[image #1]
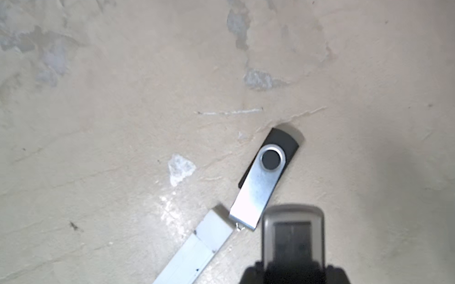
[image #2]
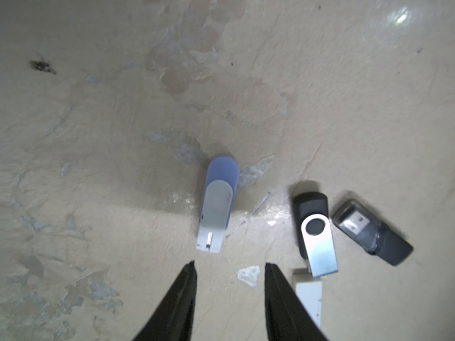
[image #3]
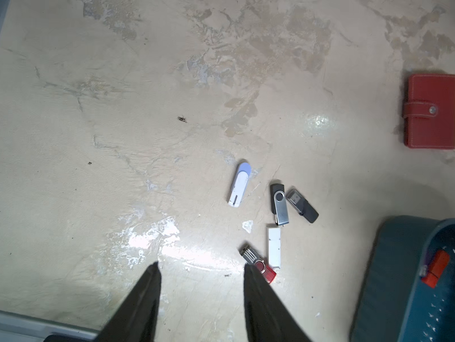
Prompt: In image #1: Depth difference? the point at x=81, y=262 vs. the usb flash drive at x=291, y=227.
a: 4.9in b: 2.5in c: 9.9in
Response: a: 4.9in

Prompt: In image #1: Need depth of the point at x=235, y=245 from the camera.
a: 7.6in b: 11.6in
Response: a: 7.6in

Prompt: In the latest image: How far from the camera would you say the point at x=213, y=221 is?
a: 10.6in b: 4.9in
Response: a: 10.6in

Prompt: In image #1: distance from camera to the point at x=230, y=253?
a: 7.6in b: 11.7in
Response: a: 7.6in

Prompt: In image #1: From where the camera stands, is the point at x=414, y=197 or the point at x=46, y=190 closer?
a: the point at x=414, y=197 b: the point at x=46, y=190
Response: a: the point at x=414, y=197

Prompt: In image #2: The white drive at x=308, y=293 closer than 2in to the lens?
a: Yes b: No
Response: b: No

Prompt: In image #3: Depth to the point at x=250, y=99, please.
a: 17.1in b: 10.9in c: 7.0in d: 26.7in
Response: b: 10.9in

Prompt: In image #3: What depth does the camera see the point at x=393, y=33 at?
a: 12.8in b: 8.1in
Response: a: 12.8in

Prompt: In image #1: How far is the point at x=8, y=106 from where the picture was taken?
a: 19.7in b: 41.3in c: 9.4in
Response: c: 9.4in

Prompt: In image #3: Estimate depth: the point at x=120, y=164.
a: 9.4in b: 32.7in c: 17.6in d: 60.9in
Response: a: 9.4in

